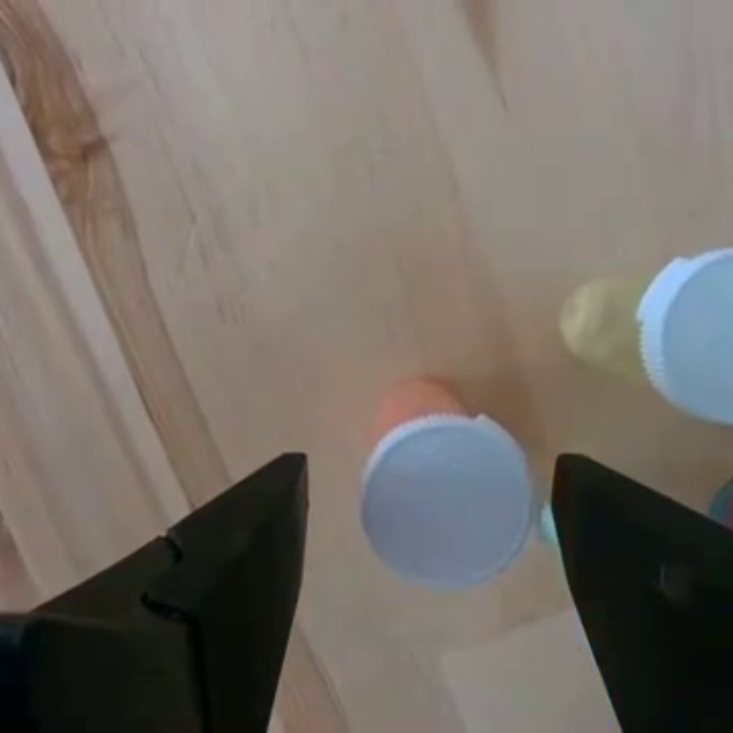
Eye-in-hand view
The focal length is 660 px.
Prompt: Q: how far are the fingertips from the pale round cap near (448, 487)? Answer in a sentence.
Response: Right now, the pale round cap near (448, 487) is 0.5 inches from the gripper tips.

